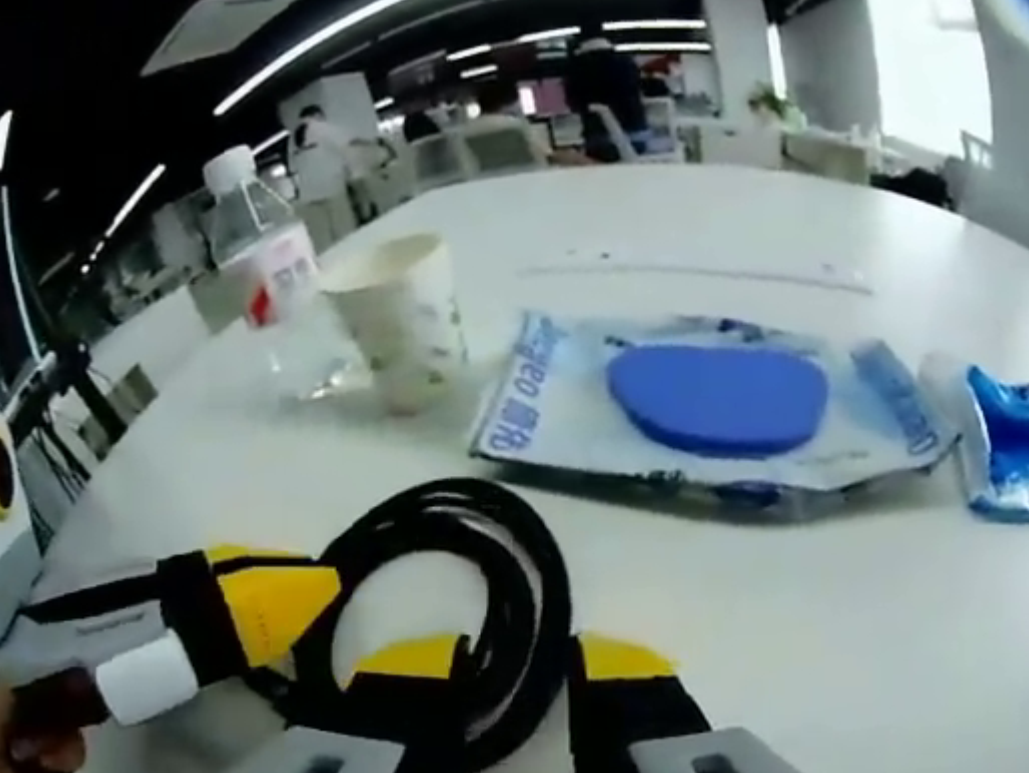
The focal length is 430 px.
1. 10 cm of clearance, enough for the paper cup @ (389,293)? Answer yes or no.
Yes.
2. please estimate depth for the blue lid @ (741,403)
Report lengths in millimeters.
About 161 mm.
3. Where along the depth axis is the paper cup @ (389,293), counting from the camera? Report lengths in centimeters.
About 16.9 cm.
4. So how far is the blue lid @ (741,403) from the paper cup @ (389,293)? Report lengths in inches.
About 6.2 in.
